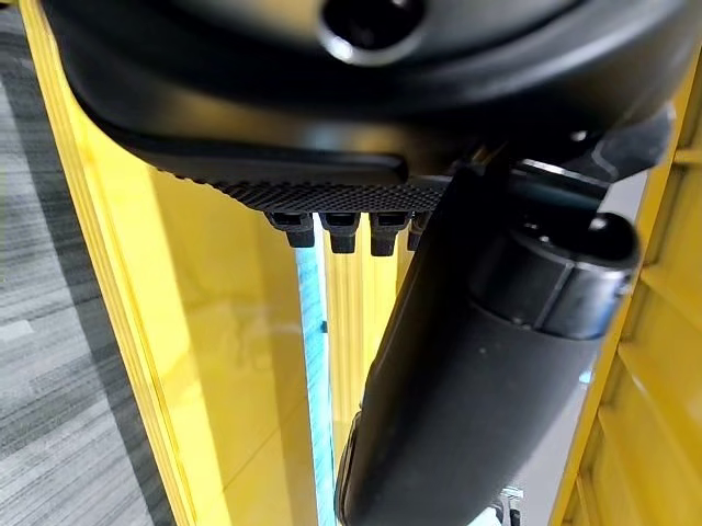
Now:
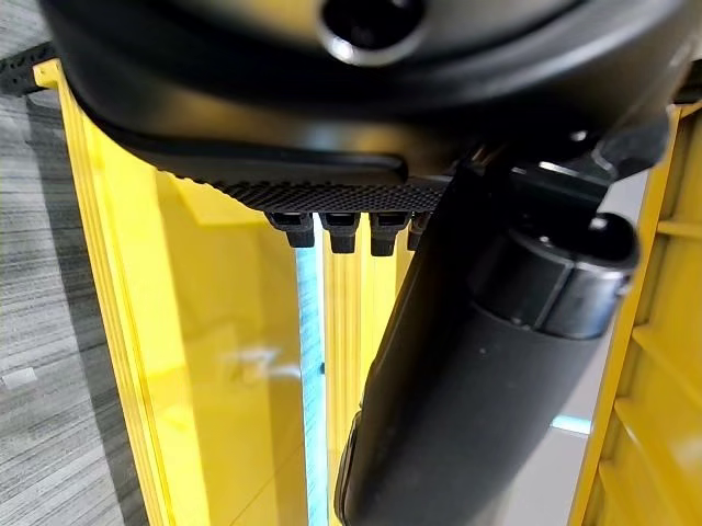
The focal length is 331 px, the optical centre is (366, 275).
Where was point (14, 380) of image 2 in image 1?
[10, 333]
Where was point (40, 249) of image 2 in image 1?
[22, 196]
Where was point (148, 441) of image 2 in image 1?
[152, 390]
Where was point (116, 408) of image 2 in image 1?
[118, 362]
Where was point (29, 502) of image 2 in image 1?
[35, 454]
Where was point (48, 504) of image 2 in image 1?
[56, 456]
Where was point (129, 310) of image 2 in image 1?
[122, 256]
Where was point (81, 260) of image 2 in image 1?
[68, 209]
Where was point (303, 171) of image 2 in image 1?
on the gripper
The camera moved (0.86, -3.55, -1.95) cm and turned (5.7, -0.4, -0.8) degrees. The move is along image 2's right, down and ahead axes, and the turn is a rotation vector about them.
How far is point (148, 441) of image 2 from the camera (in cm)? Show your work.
Same point in image 1: (152, 390)
Lens distortion: small
Corrected for the turn = (152, 390) rotated by (-5.7, 0.4, 0.8) degrees = (145, 425)
Parallax in y = 425 - 441 = -16 px
Pixels from centre = 425 - 275 = 150 px
Depth = (focal length · move down - pixels from centre · move ahead) / parallax = (331 · (-3.55) - 150 · (-1.95)) / (-16) = (-1175.05 - (-292.5)) / (-16) = -882.55 / (-16) = 55.2 cm
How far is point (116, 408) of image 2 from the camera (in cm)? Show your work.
Same point in image 1: (118, 362)
Lens distortion: small
Corrected for the turn = (118, 362) rotated by (-5.7, 0.4, 0.8) degrees = (112, 394)
Parallax in y = 394 - 408 = -14 px
Pixels from centre = 394 - 275 = 119 px
Depth = (focal length · move down - pixels from centre · move ahead) / parallax = (331 · (-3.55) - 119 · (-1.95)) / (-14) = (-1175.05 - (-232.05)) / (-14) = -943 / (-14) = 67.4 cm
